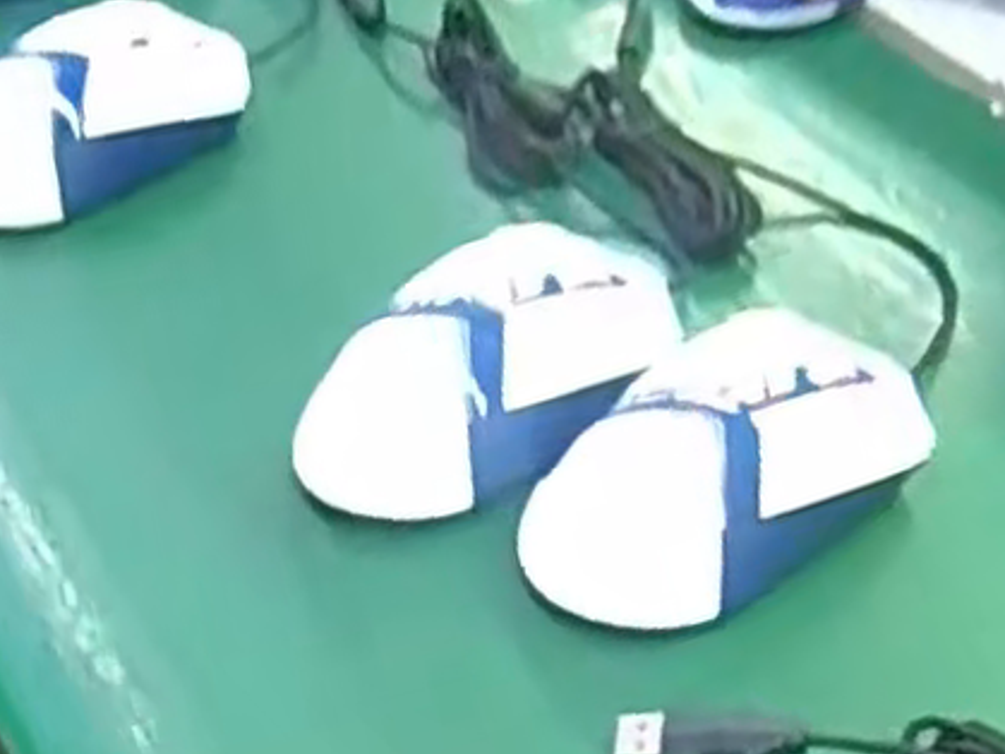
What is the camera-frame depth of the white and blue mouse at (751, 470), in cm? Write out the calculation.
Opposite edges: (548, 605), (889, 355)
Actual span parallel to the image plane ≈ 11.7 cm
Span in pixels = √((889 − 548)² + (605 − 355)²) = 423 px
Focal length ≈ 1640 px
Distance from the camera = focal length × actual span / span in pixels = 1640 × 11.7 / 423 = 45.4 cm
